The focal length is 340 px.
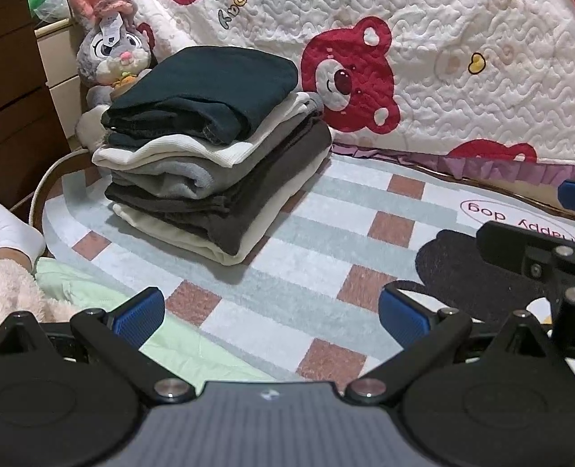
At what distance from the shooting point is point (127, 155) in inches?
17.43

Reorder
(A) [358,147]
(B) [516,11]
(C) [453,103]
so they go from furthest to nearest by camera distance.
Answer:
1. (A) [358,147]
2. (C) [453,103]
3. (B) [516,11]

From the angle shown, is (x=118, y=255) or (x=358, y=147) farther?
(x=358, y=147)

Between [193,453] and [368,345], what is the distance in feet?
1.21

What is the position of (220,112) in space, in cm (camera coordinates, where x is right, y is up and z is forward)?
(-7.8, 14.2, 37.3)

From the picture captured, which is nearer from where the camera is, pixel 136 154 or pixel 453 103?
pixel 136 154

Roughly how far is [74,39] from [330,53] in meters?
0.67

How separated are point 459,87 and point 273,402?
637 millimetres

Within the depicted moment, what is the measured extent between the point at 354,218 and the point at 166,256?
0.31 meters

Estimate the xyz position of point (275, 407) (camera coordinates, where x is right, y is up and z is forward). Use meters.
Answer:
(-0.002, -0.033, 0.058)

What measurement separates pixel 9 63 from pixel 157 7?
1.525ft

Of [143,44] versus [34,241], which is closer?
[34,241]

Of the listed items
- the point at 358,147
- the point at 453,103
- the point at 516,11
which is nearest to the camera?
the point at 516,11

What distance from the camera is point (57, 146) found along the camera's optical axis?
1.785ft

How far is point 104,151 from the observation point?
17.99 inches

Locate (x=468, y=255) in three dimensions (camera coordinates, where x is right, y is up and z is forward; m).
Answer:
(0.284, -0.038, 0.470)

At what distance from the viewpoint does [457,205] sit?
0.56 m

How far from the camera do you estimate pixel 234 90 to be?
1.344 ft

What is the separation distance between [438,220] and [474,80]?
0.27 metres

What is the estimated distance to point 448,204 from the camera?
0.57m

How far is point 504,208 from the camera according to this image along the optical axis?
1.818ft

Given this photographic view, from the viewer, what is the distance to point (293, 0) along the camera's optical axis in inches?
22.17

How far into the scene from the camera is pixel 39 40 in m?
0.56
